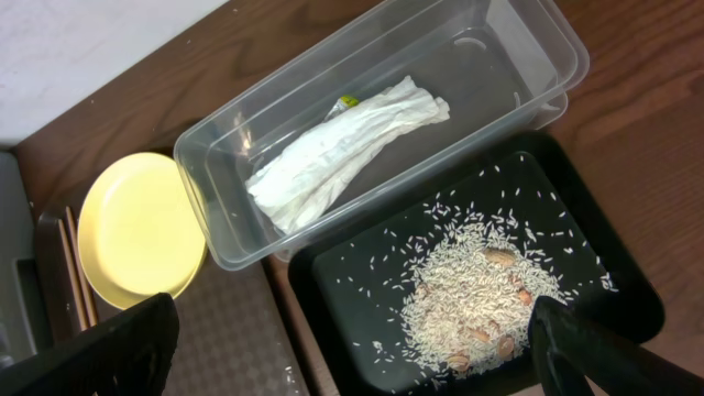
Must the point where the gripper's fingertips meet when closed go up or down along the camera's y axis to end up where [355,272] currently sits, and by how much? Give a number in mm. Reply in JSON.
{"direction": "down", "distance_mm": 43}

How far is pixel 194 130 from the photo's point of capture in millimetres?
309

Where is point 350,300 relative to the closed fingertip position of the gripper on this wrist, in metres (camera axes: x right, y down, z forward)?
(0.002, 0.072, 0.270)

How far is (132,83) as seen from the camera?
465 mm

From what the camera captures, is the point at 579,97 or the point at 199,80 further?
the point at 199,80

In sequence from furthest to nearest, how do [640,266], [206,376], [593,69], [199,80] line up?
[199,80] → [206,376] → [593,69] → [640,266]

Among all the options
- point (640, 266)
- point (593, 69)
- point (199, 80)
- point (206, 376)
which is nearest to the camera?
point (640, 266)

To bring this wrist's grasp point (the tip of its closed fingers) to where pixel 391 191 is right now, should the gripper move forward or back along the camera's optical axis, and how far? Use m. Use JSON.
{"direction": "forward", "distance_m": 0.211}

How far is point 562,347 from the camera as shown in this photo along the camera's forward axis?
8.1 cm

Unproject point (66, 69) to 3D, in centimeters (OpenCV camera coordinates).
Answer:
(-34.5, -15.5, 43.2)

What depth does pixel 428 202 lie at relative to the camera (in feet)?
1.16

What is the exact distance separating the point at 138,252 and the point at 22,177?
0.23 metres

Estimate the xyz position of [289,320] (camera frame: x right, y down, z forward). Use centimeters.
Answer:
(-6.3, 13.2, 37.9)

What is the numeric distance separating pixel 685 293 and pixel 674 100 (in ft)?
0.54

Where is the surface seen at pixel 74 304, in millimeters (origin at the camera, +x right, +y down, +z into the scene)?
(-350, 137, 450)

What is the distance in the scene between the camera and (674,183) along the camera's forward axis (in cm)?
30.5

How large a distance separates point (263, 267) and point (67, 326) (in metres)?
0.28

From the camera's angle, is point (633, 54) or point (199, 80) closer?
point (633, 54)

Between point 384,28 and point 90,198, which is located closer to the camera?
point 384,28

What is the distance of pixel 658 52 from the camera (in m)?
0.32

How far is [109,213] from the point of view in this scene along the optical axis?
1.487 feet

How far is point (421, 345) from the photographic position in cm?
34.2

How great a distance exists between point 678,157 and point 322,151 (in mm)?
312

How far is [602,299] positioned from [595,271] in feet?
0.08

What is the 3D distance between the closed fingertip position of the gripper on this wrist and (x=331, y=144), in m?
0.26

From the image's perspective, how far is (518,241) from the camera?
32.9cm

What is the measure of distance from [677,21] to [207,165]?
1.457 ft
